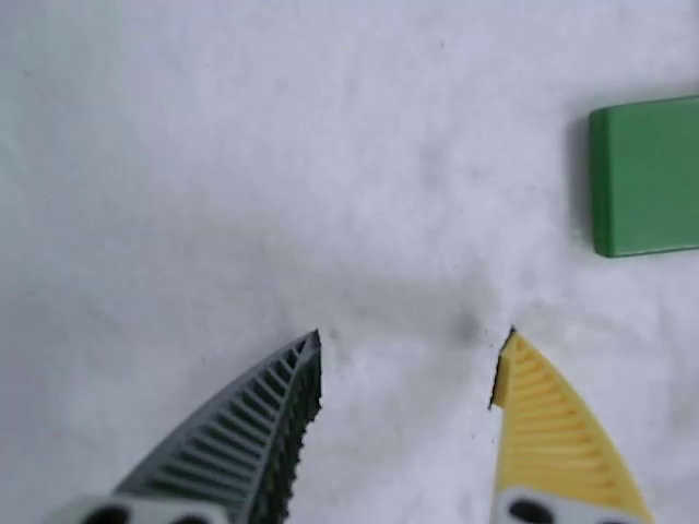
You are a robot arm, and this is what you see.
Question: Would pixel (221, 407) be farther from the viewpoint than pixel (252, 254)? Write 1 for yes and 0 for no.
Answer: 0

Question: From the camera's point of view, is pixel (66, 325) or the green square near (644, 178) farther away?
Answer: Pixel (66, 325).

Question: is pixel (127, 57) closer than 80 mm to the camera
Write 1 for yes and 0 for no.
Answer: 0

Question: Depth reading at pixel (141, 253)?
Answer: 133 mm.

